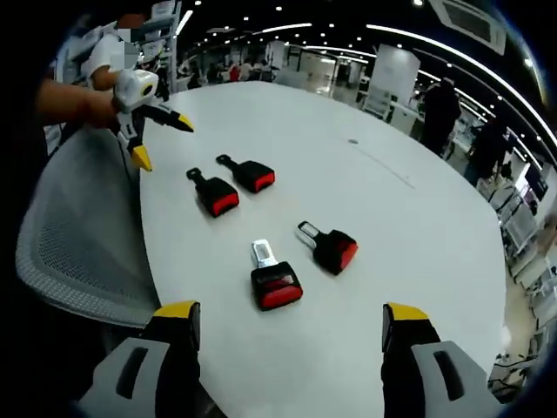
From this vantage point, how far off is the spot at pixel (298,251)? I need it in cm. 25.1
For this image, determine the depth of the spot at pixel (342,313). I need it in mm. 194
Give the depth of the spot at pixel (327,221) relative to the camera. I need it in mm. 293
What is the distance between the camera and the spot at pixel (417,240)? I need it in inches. 11.0
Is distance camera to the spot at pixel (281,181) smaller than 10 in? No.
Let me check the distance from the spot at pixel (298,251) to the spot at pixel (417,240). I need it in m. 0.232
